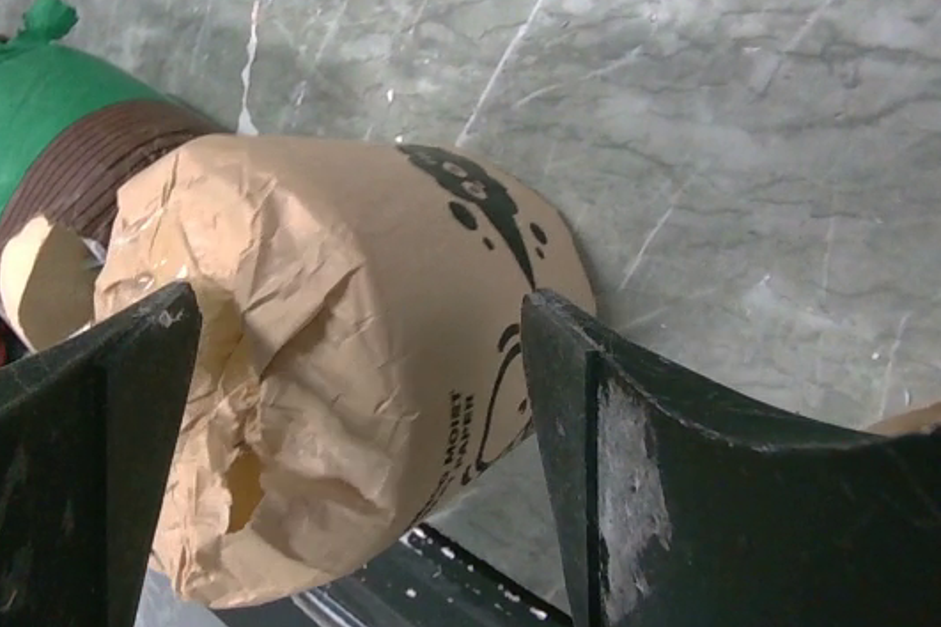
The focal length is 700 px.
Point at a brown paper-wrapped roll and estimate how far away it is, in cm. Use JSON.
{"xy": [360, 271], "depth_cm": 14.4}
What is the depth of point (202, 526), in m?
0.148
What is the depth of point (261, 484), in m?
0.147
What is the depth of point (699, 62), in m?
0.205
